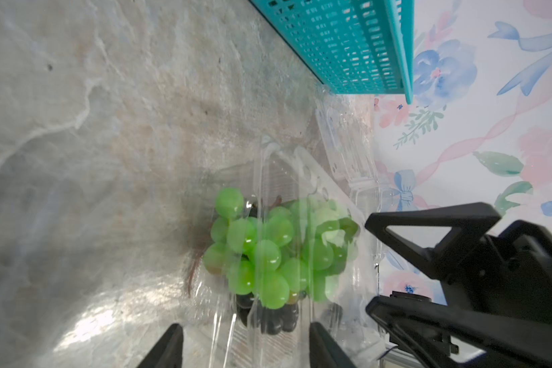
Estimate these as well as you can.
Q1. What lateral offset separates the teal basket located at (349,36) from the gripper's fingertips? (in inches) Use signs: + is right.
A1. 3.8

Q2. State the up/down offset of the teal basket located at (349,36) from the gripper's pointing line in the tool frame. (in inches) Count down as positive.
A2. -4.9

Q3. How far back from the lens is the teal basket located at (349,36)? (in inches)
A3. 8.5

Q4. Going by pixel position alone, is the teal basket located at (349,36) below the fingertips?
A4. no

